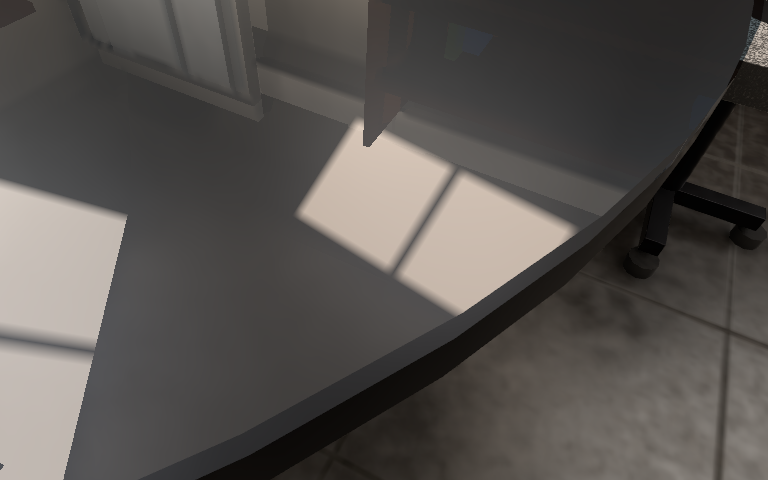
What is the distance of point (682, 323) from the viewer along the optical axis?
1.102m

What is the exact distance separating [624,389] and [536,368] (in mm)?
166

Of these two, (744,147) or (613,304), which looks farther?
(744,147)

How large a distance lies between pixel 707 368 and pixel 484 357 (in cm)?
44.2

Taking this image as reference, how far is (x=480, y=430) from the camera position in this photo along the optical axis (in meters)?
0.926

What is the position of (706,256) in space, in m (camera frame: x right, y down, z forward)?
(0.752, 0.038, 1.230)

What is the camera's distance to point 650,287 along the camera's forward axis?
3.805ft

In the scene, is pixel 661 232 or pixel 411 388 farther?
pixel 661 232

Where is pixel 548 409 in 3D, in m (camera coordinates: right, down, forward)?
(0.299, 0.308, 0.960)

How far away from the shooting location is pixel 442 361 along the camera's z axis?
0.696 ft

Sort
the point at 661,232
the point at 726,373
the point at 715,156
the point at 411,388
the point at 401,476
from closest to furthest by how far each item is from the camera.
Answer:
the point at 411,388 < the point at 401,476 < the point at 726,373 < the point at 661,232 < the point at 715,156

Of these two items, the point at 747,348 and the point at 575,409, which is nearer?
the point at 575,409

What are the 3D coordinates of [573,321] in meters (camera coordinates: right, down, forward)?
(0.391, 0.168, 1.089)

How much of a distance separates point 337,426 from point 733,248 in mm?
1355

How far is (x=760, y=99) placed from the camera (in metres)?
0.855

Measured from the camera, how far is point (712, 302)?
1.143 m

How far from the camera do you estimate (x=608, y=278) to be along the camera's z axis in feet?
3.836

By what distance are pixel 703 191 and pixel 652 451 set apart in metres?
0.648

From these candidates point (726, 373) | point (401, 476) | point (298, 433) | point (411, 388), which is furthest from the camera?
point (726, 373)

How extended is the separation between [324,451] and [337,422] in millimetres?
756

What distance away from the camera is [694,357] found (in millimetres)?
1050

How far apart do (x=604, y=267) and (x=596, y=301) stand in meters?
0.104

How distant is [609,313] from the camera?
1.107 meters
